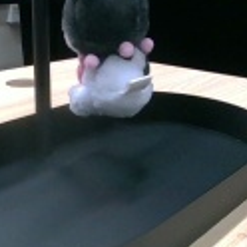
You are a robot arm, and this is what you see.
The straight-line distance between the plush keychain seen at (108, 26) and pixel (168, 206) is 12.1 cm.
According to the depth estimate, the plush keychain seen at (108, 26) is 28.4 cm from the camera.
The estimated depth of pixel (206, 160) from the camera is 34.2 cm.
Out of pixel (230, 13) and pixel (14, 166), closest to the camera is pixel (14, 166).
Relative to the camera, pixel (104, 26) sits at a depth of 28.4 cm.
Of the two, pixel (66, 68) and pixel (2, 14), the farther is pixel (2, 14).
